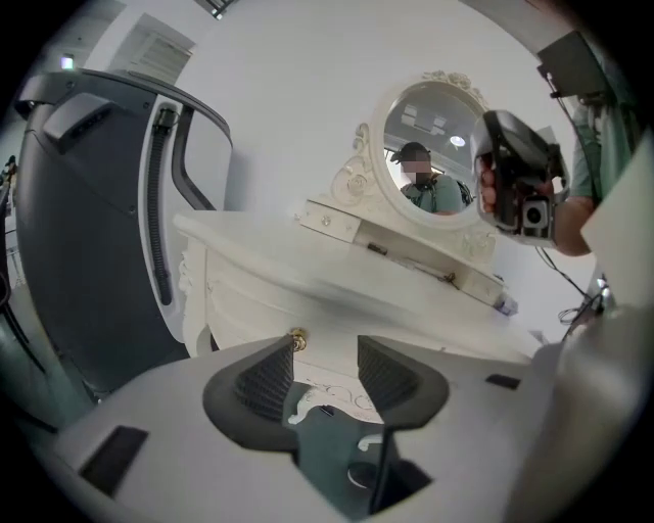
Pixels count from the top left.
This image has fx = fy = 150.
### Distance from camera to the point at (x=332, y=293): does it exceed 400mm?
No.

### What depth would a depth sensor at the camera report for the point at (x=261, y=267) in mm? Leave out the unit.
168

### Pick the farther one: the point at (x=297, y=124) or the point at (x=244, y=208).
point at (x=244, y=208)

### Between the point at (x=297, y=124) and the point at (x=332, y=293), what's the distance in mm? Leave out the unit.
699

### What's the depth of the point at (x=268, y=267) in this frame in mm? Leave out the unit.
169

